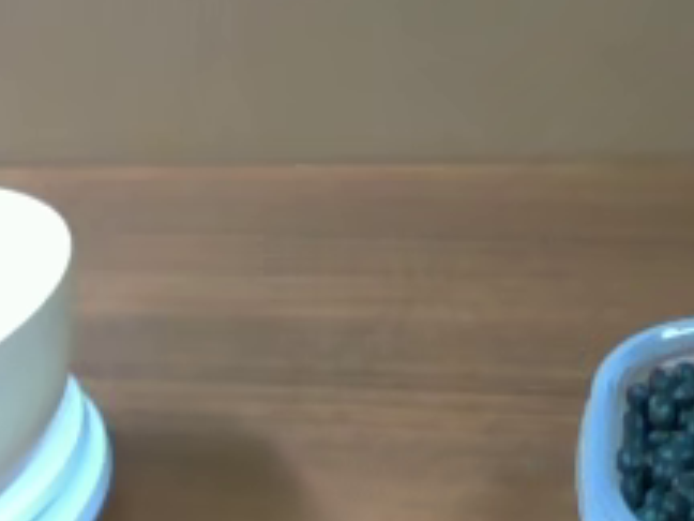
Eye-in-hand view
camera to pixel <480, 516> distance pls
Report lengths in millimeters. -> About 370 mm.
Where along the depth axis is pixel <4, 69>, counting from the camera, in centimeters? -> About 68.4 cm.
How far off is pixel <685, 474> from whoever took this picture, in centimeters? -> About 27.7 cm.
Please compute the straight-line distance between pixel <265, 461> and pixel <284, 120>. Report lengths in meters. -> About 0.295 m.
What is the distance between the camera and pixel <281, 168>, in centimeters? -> About 66.3 cm.
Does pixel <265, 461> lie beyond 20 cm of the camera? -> Yes.
